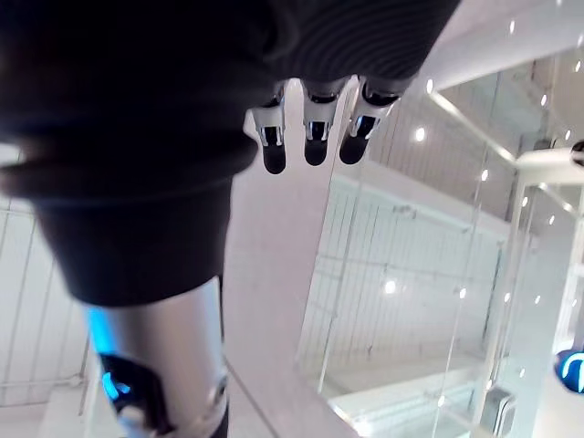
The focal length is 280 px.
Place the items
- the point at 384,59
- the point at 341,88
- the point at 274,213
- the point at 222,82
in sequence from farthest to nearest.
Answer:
the point at 274,213 → the point at 341,88 → the point at 384,59 → the point at 222,82

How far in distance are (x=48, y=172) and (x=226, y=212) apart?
0.122 feet

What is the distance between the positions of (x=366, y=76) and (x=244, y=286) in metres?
0.819

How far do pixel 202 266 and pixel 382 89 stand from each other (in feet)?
0.271

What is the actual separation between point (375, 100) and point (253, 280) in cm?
78.6

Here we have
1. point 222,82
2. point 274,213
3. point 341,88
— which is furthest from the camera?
point 274,213

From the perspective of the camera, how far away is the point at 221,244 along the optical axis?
0.242ft

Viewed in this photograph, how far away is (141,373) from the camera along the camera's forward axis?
0.229 ft

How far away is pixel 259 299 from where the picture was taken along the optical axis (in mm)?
877

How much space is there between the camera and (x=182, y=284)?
0.219 feet

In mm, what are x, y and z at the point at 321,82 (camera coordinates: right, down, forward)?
(10, -42, 78)

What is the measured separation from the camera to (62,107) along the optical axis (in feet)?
0.145

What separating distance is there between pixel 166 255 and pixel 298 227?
85.1 cm

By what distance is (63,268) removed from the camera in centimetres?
6.1

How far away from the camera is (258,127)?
0.488ft

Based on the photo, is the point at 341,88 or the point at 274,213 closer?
the point at 341,88

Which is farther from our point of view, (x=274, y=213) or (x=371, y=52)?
(x=274, y=213)

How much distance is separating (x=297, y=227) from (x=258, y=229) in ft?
0.439

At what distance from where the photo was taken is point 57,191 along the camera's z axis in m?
0.049

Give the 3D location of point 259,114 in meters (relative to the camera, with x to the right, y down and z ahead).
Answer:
(-0.013, -0.057, 0.137)

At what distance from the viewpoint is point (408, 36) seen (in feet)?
0.204

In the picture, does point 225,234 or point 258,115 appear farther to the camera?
point 258,115

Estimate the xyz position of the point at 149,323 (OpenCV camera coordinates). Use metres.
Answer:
(-0.032, 0.022, 0.064)
